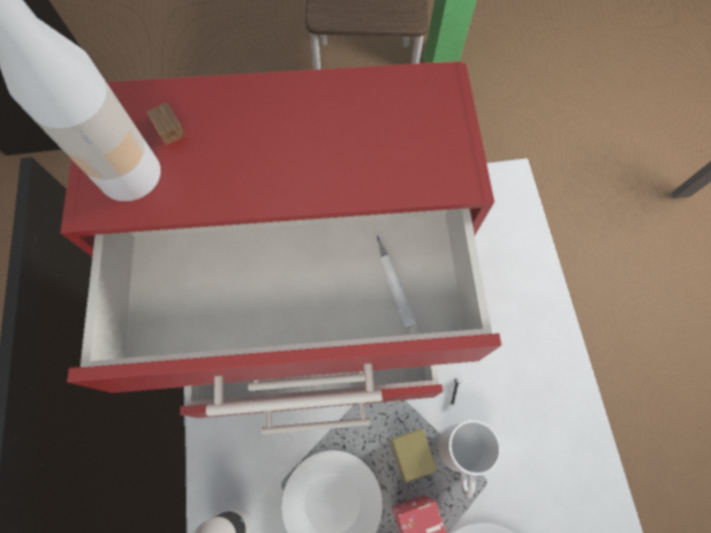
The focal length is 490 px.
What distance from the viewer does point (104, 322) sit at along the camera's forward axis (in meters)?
0.48

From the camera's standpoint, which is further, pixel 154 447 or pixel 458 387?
pixel 154 447

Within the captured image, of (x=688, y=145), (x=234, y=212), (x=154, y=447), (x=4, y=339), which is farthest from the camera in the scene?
(x=688, y=145)

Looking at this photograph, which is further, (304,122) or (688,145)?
(688,145)

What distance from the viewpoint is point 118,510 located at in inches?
40.09

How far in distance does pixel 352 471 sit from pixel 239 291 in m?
0.47

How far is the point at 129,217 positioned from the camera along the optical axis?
18.45 inches

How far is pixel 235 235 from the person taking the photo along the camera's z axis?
0.57 meters

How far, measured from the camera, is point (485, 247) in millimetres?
1024

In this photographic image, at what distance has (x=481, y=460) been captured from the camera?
86.8cm

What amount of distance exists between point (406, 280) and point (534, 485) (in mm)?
549

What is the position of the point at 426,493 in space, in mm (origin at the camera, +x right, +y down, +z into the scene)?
(125, 397, 858)

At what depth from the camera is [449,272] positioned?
0.56 metres

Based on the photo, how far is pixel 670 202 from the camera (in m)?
2.01

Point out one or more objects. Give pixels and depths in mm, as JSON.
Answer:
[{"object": "block", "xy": [413, 455], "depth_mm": 808}, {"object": "marker", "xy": [396, 291], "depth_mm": 536}, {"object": "plate", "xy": [332, 500], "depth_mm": 849}, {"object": "mug", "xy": [469, 451], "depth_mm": 879}]

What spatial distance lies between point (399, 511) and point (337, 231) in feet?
1.55

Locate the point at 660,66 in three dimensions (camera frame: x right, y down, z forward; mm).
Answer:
(1414, -927, 2256)

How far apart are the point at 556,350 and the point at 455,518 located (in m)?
0.36
